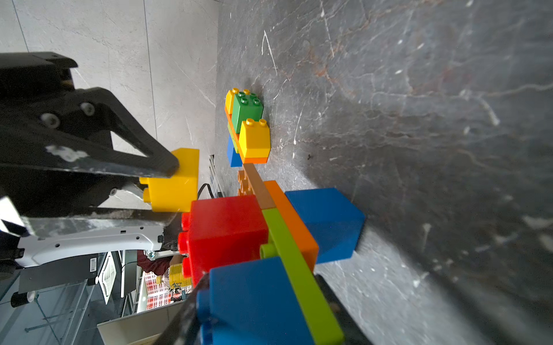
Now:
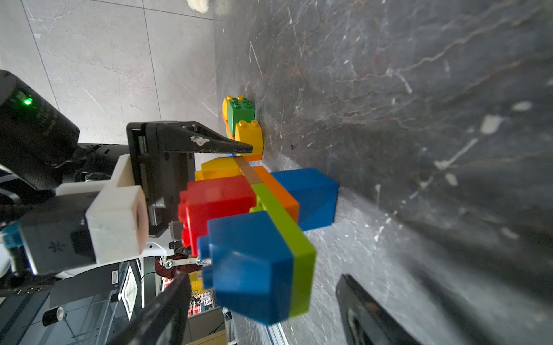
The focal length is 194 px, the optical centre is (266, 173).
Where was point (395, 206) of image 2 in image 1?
[450, 254]
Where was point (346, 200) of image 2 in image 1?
[378, 231]
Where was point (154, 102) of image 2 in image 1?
[147, 84]
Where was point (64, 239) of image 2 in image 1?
moved
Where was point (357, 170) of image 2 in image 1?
[398, 201]
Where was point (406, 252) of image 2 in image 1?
[460, 310]
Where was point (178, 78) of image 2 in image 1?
[175, 60]
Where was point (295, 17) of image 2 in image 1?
[330, 9]
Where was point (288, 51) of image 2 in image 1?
[315, 48]
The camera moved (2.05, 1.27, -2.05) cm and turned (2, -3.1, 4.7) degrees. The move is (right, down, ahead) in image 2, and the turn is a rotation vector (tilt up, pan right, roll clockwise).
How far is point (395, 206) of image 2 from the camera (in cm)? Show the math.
In image 1: (450, 254)
Lens distortion: small
With the camera's turn undone = (450, 254) rotated by (-2, 3.1, -4.7) degrees = (481, 250)
Disparity in x = 481 - 395 = 86 px
Pixels from centre = 481 - 266 = 215 px
Depth = (focal length * move right - pixels from centre * move ahead) / disparity = (194 * 2.05 - 215 * (-2.05)) / 86 = (397.7 - (-440.75)) / 86 = 838.45 / 86 = 9.7 cm
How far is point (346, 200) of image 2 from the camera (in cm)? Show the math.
In image 1: (378, 231)
Lens distortion: small
With the camera's turn undone = (378, 231) rotated by (-2, 3.1, -4.7) degrees = (399, 230)
Disparity in x = 399 - 346 = 53 px
Pixels from centre = 399 - 266 = 133 px
Depth = (focal length * move right - pixels from centre * move ahead) / disparity = (194 * 2.05 - 133 * (-2.05)) / 53 = (397.7 - (-272.65)) / 53 = 670.35 / 53 = 12.6 cm
